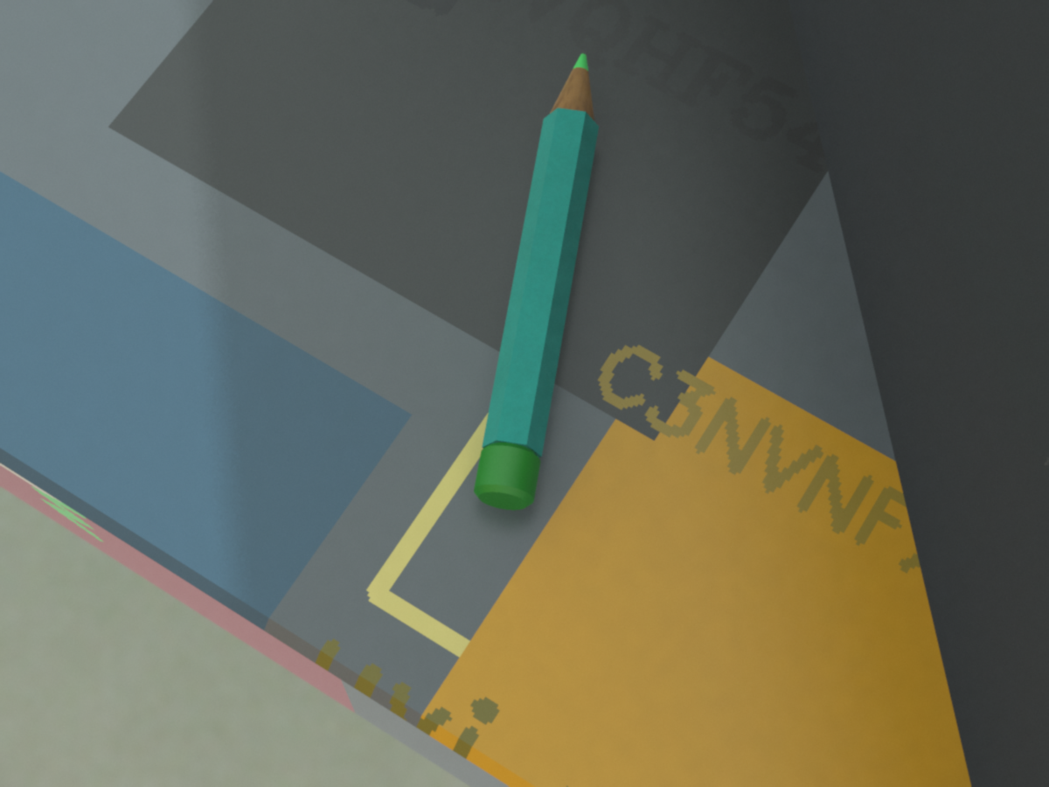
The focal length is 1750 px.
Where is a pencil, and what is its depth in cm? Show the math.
Location: (538, 300)
Edges: (514, 276), (570, 286)
Span in pixels = sqrt((570 - 514)^2 + (286 - 276)^2) = 57 px
True span ≈ 1.0 cm
Distance = focal length * true span / span in pixels = 1750 * 1.0 / 57 = 30.7 cm
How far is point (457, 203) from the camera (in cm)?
32.9
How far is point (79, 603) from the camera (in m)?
0.957
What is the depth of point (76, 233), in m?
0.327
